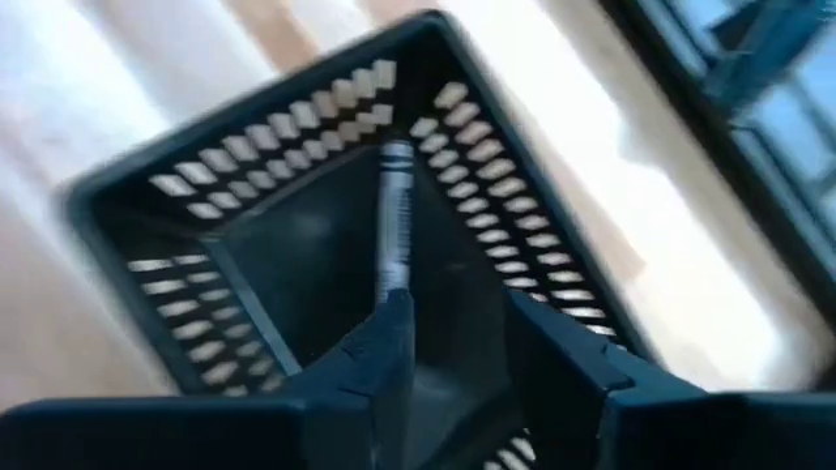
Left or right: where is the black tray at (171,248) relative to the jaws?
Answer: That's left.
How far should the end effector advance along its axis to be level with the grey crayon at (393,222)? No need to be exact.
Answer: 6 cm ahead.
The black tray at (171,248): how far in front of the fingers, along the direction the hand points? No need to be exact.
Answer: 2 cm forward.
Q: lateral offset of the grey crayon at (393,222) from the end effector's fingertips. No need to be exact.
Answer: It's 2 cm to the left.
